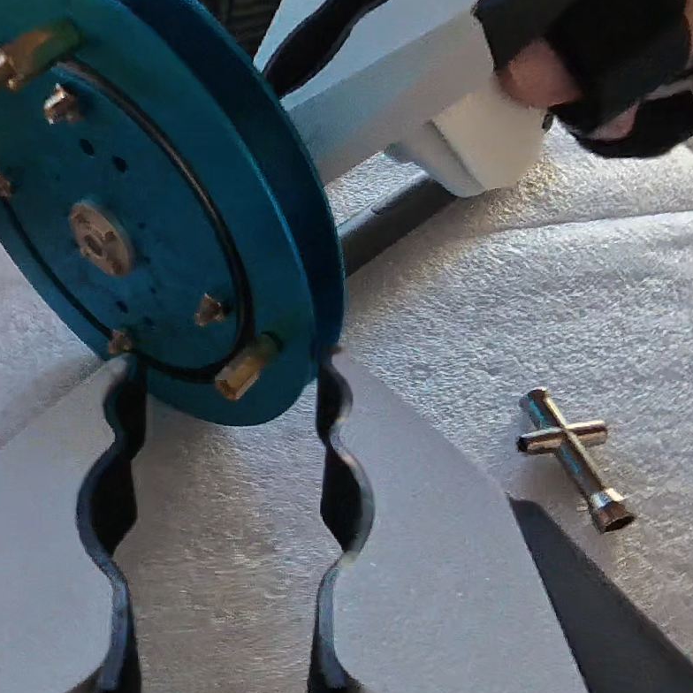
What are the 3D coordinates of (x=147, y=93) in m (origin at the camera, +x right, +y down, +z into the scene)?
(-0.036, -0.043, 0.126)

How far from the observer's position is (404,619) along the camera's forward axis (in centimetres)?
7.6

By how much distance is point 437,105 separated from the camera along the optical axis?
0.157 meters

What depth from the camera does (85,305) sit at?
187 mm

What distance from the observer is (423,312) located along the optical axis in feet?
0.825

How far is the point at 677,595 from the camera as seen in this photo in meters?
0.192

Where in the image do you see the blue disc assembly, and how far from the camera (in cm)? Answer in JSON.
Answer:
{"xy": [132, 198], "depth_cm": 14.6}

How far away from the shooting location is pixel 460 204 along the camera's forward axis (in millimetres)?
297

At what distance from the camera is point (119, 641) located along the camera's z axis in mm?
69

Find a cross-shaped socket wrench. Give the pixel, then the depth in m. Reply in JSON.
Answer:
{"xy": [572, 454], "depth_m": 0.210}

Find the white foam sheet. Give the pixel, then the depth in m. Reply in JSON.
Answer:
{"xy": [673, 399], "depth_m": 0.240}

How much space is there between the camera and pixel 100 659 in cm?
6.7
